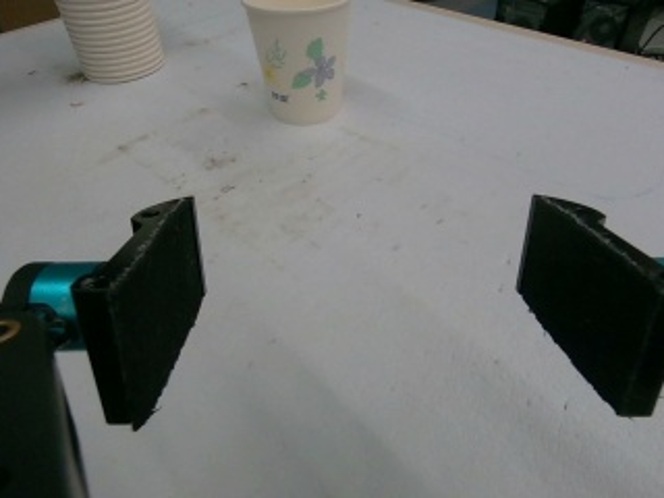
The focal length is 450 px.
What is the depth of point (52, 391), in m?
0.056
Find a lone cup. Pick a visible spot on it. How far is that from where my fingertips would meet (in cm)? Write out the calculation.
Where the fingertips would meet: at (361, 274), depth ≈ 11.2 cm
Lone cup: at (299, 61), depth ≈ 29.0 cm
Ahead = object depth - fingertip depth = 29.0 - 11.2 = 17.8 cm
Right of the fingertips ≈ -2.5 cm
Down from the fingertips ≈ -12.7 cm
Total distance = √(ahead² + right² + down²) = √(17.8² + (-2.5)² + (-12.7)²) = 22.0 cm
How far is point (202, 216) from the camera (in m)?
0.257
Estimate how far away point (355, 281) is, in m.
0.219
